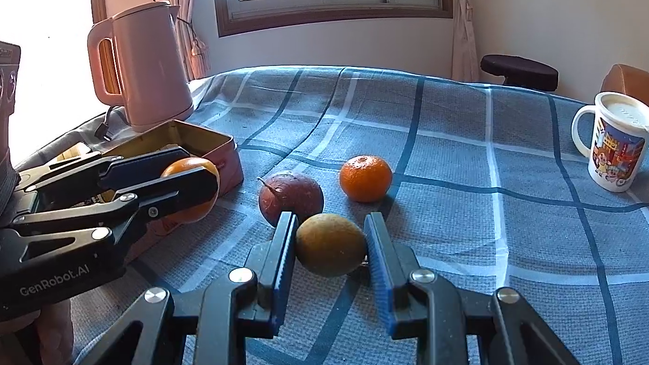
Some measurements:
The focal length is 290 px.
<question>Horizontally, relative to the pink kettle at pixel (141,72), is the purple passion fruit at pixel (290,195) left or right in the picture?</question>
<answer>right</answer>
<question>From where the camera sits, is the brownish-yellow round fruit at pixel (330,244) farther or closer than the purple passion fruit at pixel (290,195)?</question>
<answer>closer</answer>
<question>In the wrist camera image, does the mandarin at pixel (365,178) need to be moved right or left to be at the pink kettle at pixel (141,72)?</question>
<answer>left</answer>
